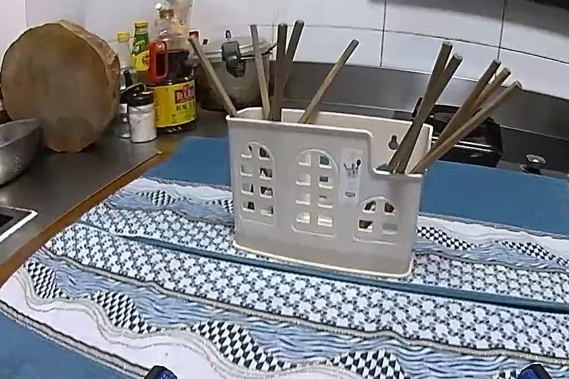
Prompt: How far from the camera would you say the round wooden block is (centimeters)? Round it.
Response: The depth is 68 centimetres.

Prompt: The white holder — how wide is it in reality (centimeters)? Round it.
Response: Looks like 19 centimetres.

